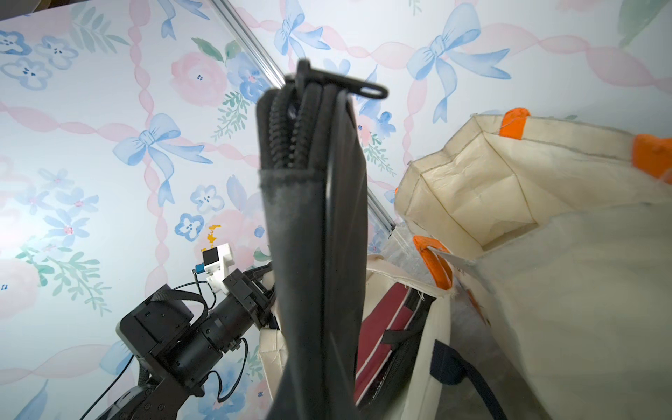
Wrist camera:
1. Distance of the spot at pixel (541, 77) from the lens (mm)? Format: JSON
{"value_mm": 399}
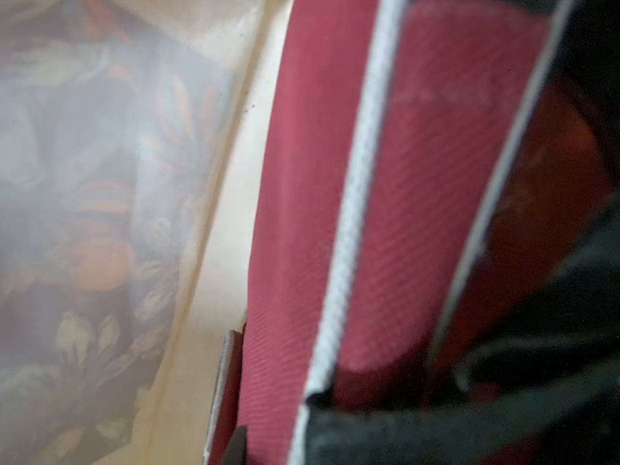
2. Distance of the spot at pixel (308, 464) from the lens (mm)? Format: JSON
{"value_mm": 59}
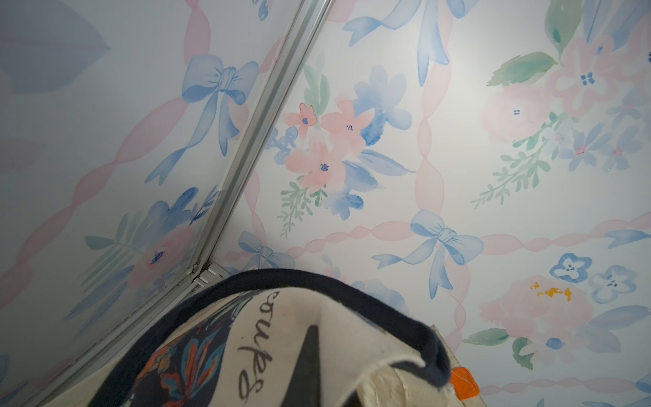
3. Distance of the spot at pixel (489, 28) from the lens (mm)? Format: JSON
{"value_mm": 335}
